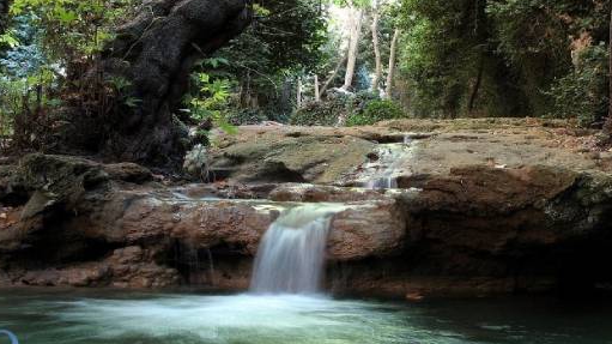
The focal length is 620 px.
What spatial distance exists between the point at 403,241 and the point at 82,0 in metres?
5.62

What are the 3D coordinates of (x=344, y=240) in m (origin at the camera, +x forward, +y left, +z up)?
(6.18, -0.38, -0.68)

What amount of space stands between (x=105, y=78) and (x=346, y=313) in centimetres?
534

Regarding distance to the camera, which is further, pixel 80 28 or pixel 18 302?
pixel 80 28

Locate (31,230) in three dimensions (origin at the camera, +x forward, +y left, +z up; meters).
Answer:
(6.33, 2.87, -0.61)

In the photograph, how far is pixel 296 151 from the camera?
11.6 meters

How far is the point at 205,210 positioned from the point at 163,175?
9.97 feet

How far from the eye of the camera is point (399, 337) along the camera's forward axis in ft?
15.2

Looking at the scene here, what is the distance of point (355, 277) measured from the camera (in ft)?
21.1

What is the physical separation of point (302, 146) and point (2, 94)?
5.49m

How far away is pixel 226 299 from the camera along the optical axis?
238 inches

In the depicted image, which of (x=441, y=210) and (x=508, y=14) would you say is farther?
(x=508, y=14)

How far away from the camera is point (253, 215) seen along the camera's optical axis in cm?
649

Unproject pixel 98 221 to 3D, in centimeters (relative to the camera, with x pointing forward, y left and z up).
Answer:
(659, 224, -53)

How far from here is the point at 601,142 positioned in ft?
32.6

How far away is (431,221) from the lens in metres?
6.27

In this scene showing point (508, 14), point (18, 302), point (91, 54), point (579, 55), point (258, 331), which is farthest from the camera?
point (508, 14)

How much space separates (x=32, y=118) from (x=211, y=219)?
3.68 m

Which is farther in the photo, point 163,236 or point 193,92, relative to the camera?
point 193,92

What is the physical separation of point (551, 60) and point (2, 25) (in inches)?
543

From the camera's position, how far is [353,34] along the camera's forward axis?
32.1 metres

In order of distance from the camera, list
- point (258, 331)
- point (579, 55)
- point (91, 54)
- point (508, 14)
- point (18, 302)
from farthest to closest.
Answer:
1. point (508, 14)
2. point (579, 55)
3. point (91, 54)
4. point (18, 302)
5. point (258, 331)

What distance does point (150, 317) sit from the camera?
203 inches
